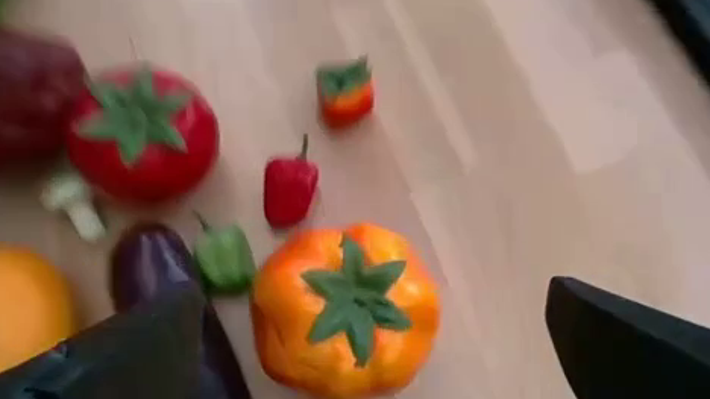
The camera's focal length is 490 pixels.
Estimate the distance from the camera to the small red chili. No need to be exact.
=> 0.25 meters.
